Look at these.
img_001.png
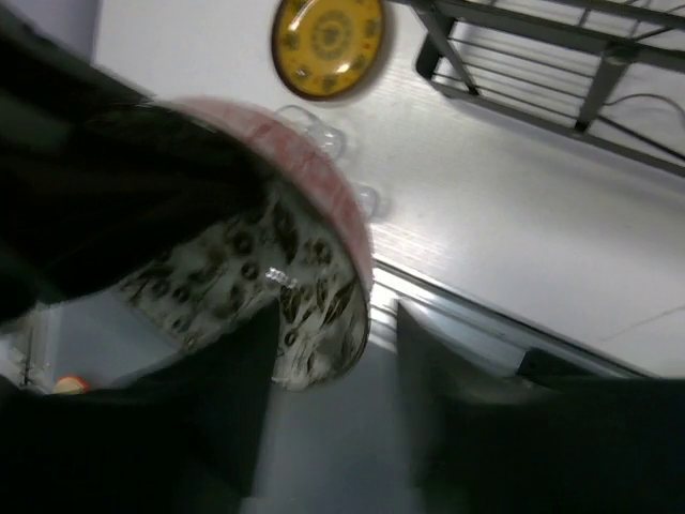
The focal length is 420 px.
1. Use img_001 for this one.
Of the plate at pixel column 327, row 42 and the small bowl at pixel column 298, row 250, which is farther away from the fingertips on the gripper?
the plate
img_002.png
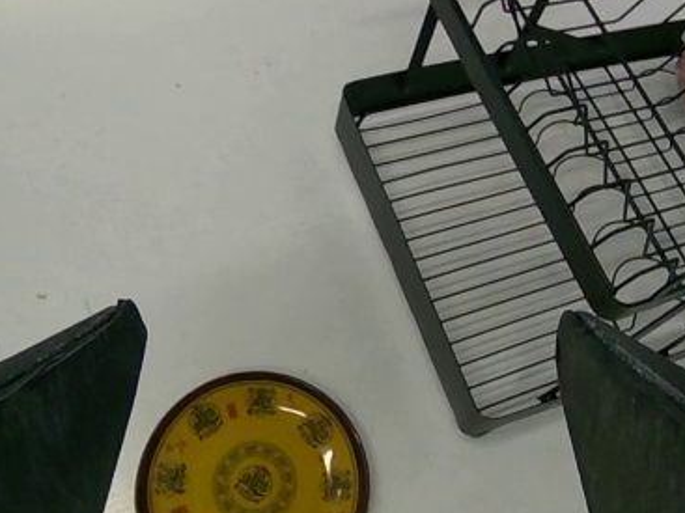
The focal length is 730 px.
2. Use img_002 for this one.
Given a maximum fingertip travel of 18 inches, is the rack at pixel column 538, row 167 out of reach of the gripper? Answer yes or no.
no
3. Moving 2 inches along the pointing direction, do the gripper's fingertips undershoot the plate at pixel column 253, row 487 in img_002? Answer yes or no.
yes
